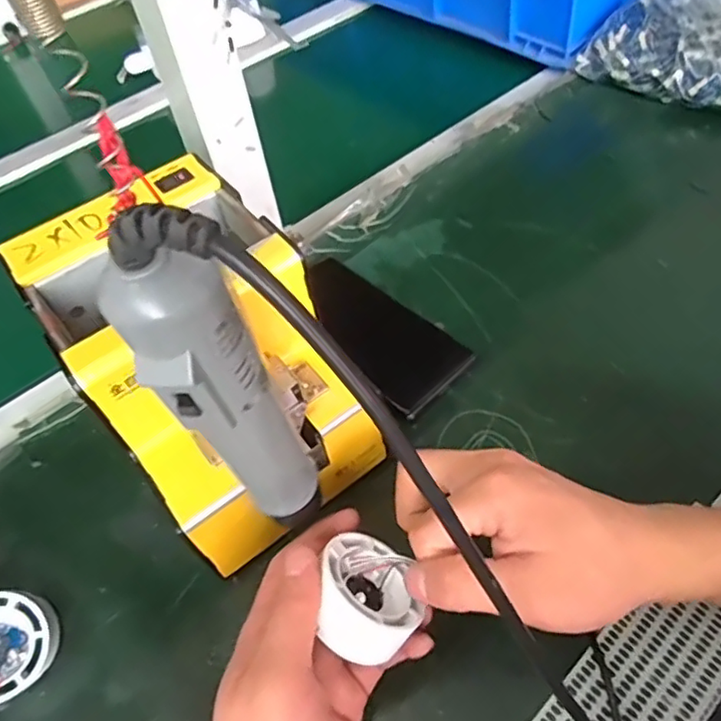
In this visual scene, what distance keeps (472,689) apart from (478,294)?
0.907 ft

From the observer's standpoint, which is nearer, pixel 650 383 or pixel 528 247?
pixel 650 383

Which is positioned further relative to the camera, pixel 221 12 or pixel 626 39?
pixel 626 39

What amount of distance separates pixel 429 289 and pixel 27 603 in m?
0.332

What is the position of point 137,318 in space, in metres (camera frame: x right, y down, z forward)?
(-0.059, -0.011, 0.163)

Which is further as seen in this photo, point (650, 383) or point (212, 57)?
point (650, 383)

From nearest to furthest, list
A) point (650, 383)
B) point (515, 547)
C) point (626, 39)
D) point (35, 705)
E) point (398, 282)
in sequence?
point (515, 547) → point (35, 705) → point (650, 383) → point (398, 282) → point (626, 39)

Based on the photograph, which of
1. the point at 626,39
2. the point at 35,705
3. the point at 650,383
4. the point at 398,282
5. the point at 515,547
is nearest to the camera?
the point at 515,547

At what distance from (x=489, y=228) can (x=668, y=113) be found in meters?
0.239

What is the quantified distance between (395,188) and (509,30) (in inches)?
10.82

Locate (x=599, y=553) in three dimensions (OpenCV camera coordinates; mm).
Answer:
(100, 80, 252)

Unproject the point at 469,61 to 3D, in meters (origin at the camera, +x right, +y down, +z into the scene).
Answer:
(0.144, -0.391, 0.794)

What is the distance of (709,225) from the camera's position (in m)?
0.487

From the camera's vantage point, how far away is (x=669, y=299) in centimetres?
45.5

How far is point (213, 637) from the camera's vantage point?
13.59 inches

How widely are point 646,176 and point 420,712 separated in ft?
1.533

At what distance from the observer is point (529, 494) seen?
0.264 m

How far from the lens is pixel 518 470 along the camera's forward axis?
0.902 ft

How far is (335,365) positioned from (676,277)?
1.325ft

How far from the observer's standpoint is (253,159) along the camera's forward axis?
17.23 inches

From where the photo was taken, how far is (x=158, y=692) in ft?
1.078

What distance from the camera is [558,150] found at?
0.561m

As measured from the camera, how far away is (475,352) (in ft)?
1.439
